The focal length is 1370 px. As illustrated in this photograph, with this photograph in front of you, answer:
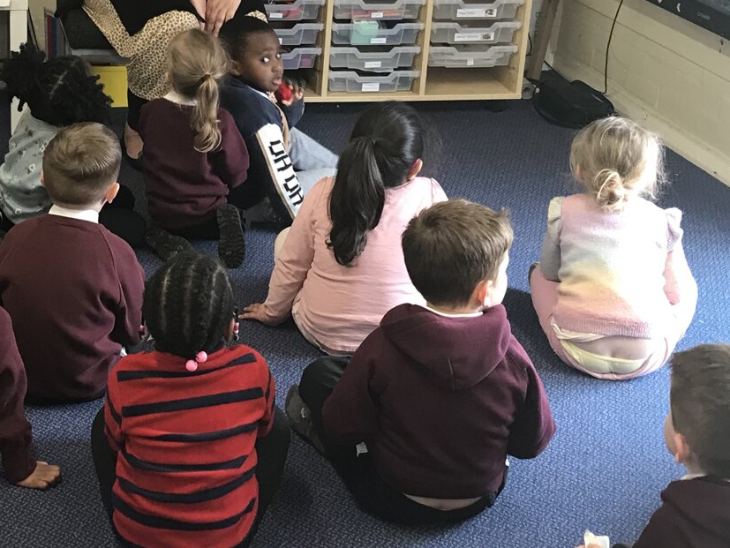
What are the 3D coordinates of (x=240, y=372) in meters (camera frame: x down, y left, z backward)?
(0.17, 0.21, -2.35)

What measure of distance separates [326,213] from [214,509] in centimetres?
88

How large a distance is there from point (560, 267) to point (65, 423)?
1.18m

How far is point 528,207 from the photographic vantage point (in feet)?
13.7

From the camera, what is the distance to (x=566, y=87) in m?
4.94

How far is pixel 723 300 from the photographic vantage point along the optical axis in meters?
3.73

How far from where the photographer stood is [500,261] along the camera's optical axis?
2459 millimetres

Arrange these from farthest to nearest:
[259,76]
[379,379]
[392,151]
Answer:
[259,76] → [392,151] → [379,379]

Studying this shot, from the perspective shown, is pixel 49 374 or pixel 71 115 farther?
pixel 71 115

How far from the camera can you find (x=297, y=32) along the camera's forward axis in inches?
185

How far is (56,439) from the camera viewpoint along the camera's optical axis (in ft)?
9.18

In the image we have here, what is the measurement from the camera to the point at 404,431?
253 centimetres

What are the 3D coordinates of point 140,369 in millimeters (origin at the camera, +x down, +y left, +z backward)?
(162, 383, -2327)

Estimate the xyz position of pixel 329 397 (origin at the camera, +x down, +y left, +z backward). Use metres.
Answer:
(0.23, 0.07, -2.60)

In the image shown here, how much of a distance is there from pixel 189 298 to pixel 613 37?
3162 mm

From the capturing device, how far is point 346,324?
10.2 ft

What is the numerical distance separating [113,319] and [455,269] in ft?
2.74

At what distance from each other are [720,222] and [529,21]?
119 centimetres

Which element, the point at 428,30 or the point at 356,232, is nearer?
the point at 356,232

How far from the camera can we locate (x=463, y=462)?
2.57 metres

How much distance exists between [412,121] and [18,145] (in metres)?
1.06

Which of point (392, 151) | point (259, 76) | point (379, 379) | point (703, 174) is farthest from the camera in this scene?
point (703, 174)
